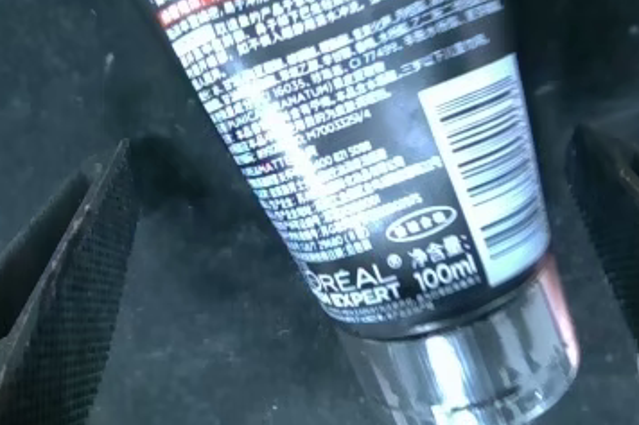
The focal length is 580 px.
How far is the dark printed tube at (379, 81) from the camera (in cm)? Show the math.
True span: about 5.3 cm
Edge pixels: (237, 167), (503, 7)
Span in the image = sqrt((503 - 237)^2 + (167 - 7)^2) = 310 px
Distance = focal length * true span / span in the image = 580 * 5.3 / 310 = 9.9 cm
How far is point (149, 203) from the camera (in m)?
0.134
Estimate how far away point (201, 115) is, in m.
0.124
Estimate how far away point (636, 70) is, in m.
0.126
